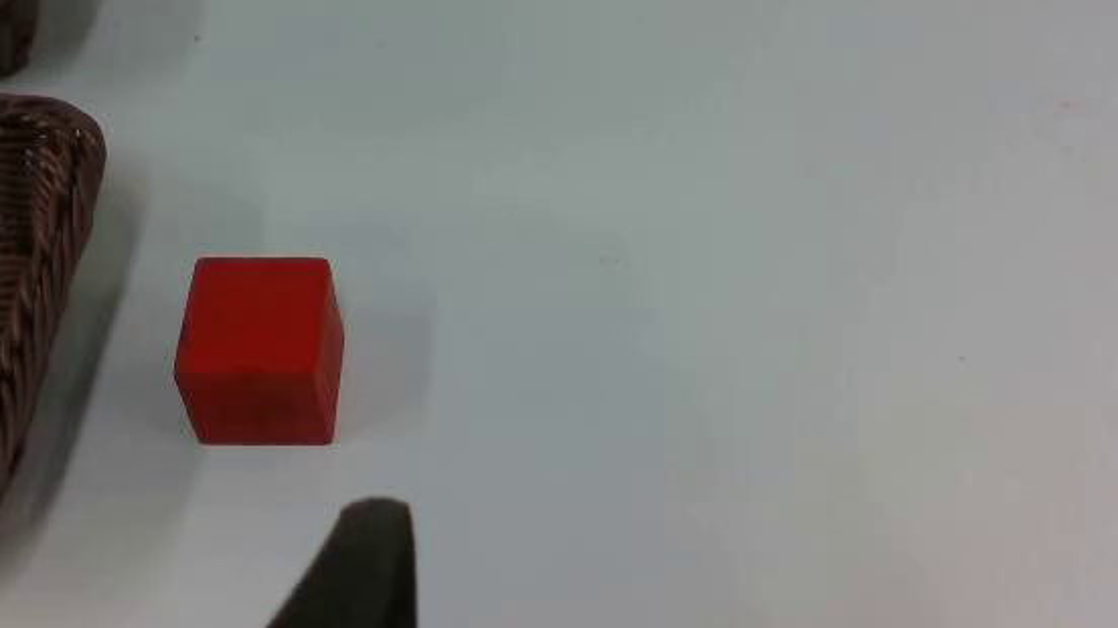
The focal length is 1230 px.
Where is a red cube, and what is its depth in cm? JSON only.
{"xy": [262, 351], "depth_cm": 41.6}
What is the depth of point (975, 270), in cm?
48.4
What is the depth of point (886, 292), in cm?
47.9
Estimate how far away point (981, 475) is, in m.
0.428
